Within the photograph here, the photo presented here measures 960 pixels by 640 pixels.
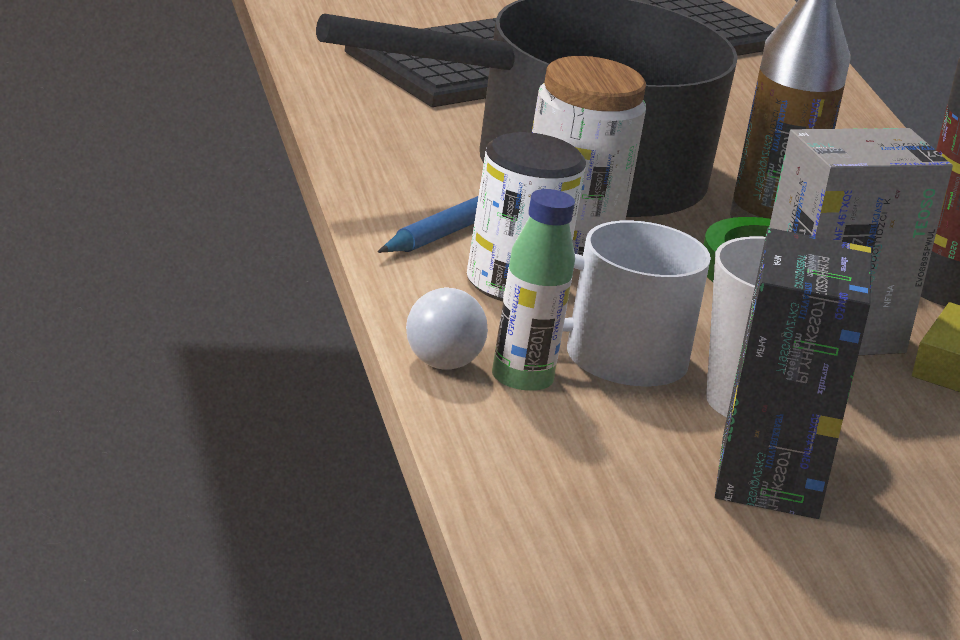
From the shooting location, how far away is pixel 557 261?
1.735 metres

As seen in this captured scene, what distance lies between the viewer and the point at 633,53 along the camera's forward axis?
2.196 m

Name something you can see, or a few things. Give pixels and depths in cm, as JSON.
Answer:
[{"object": "pot", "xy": [599, 33], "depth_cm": 219.1}, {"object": "box", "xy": [794, 372], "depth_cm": 163.3}]

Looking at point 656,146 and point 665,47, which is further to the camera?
point 665,47

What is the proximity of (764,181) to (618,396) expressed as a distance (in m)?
0.334

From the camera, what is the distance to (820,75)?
2003 millimetres

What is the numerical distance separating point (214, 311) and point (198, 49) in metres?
0.863

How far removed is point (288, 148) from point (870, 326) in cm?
53.4

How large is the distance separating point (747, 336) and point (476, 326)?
20.4cm

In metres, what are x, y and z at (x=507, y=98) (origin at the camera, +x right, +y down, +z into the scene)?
(0.022, -0.178, 2.061)

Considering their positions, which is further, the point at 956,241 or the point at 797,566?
the point at 956,241

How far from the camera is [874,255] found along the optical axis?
1858 millimetres

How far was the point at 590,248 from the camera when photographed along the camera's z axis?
1.792 metres

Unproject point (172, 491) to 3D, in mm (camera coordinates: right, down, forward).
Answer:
(-334, 186, 2785)

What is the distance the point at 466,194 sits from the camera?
2.056 meters

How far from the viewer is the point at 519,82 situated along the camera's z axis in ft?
6.703

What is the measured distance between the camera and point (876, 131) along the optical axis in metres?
1.879

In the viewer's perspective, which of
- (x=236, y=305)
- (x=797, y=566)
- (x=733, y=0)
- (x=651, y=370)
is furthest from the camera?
(x=236, y=305)
